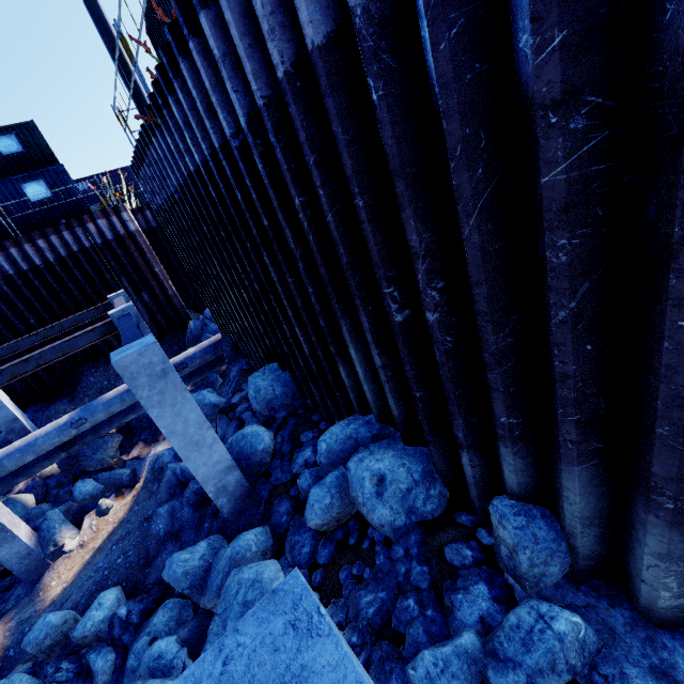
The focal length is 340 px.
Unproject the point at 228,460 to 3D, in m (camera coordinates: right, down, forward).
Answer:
(-1.92, 1.99, 5.77)

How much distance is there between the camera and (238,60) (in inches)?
129

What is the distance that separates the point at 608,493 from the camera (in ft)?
8.08

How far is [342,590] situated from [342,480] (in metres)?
1.19

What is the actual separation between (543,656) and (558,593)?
628 mm

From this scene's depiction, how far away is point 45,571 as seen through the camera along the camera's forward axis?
8914 millimetres

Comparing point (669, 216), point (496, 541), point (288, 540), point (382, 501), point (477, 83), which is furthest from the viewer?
point (288, 540)

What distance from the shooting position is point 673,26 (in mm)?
1161

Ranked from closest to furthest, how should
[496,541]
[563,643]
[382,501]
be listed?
[563,643]
[496,541]
[382,501]

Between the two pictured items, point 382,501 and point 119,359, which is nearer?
point 382,501

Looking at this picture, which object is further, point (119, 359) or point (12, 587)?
point (12, 587)

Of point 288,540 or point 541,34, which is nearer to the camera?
point 541,34

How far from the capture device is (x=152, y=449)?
10555 millimetres

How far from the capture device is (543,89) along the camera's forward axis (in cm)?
148

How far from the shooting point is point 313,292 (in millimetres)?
4352

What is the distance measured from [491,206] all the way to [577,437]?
1613 millimetres

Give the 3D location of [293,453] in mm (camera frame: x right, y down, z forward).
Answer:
(-899, 2065, 6324)

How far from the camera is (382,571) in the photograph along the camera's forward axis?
3.74 m

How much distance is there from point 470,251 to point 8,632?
1129 centimetres

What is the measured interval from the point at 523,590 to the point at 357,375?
113 inches

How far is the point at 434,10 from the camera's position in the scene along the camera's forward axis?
5.41 feet

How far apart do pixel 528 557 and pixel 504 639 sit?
642 millimetres

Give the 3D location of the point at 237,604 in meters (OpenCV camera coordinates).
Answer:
(-1.20, 3.02, 3.93)
